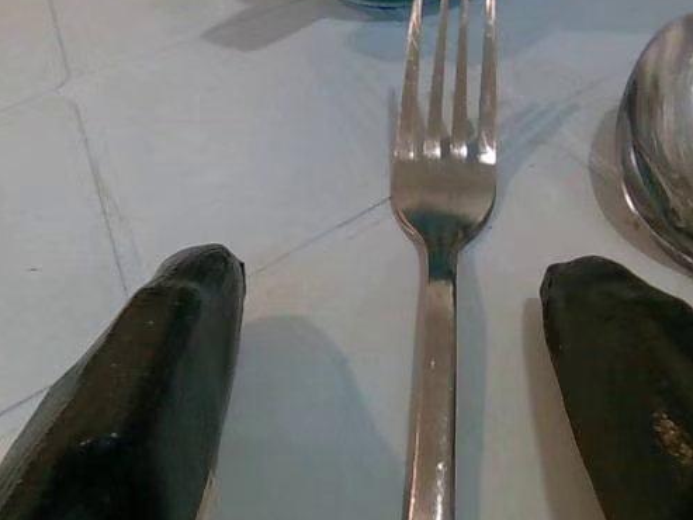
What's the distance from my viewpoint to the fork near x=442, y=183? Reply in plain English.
5 in or so.
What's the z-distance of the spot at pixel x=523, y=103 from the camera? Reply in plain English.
I'd estimate 6 in.
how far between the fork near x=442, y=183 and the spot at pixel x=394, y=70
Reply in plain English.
Around 2 in.
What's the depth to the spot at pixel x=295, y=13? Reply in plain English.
8 in or so.
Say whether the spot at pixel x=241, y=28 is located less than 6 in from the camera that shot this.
No.
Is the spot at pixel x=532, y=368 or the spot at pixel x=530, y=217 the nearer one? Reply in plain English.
I'd say the spot at pixel x=532, y=368.
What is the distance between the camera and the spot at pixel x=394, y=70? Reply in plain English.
Around 7 in.
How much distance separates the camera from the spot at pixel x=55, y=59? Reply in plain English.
It's 8 in away.
